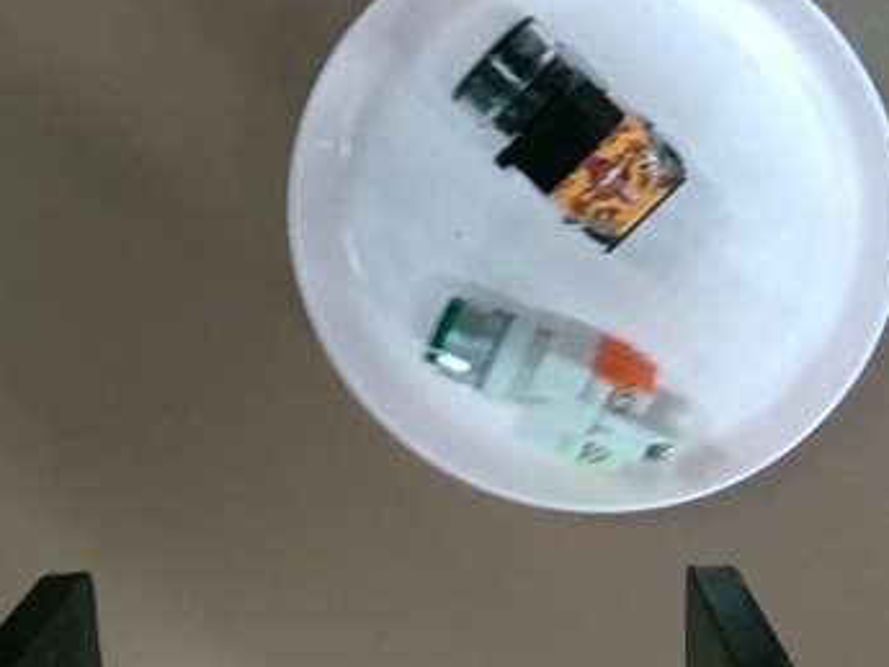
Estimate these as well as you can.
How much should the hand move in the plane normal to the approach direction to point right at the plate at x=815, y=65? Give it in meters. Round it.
The gripper should go 0.12 m right and 0.09 m up.

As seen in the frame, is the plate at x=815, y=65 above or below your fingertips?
In the frame, the plate at x=815, y=65 is above the fingertips.

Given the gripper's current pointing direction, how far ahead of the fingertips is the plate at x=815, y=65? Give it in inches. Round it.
Still 5 in.

